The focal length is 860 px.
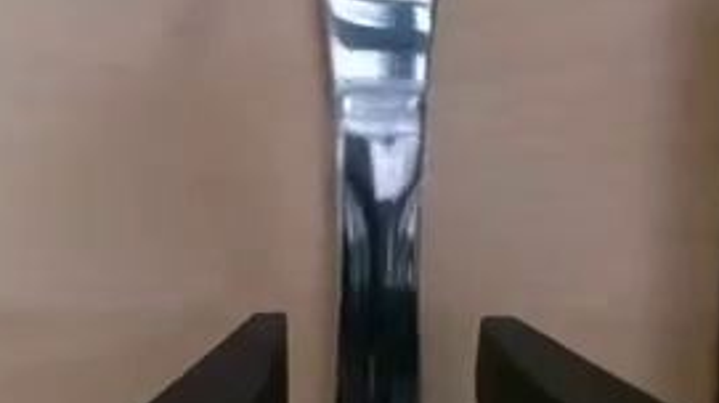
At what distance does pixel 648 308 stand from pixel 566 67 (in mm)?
38

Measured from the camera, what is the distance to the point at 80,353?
0.116 metres

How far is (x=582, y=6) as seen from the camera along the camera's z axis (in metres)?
0.127

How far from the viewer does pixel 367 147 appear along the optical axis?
0.393 ft

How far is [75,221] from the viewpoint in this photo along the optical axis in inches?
4.52

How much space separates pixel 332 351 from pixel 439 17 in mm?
49

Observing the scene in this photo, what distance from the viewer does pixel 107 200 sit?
0.115 m

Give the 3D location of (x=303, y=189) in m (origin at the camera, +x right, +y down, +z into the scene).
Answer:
(-0.008, -0.002, 0.120)

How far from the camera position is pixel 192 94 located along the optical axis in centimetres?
11.7

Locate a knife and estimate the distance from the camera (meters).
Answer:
(378, 139), 0.120 meters

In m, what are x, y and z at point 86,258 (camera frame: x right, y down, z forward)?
(-0.037, 0.008, 0.115)

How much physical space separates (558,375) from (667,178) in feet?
0.178

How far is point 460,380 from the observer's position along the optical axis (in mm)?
126

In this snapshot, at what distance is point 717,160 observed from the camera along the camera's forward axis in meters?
0.132
